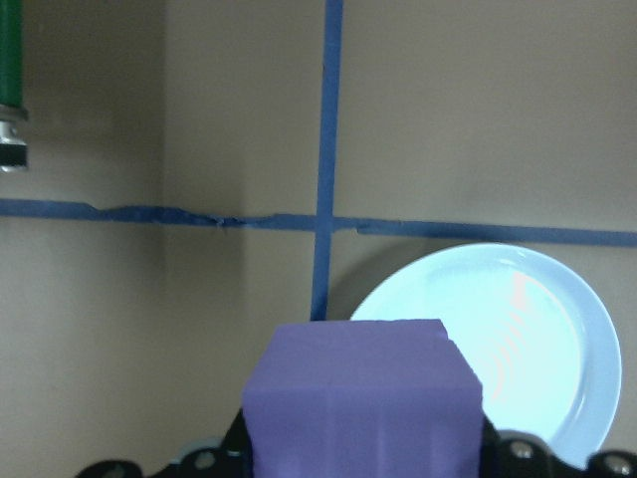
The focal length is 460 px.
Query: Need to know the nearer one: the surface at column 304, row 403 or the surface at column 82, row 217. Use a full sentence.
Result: Out of the surface at column 304, row 403 and the surface at column 82, row 217, closest to the camera is the surface at column 304, row 403.
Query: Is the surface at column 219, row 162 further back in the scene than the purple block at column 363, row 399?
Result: yes
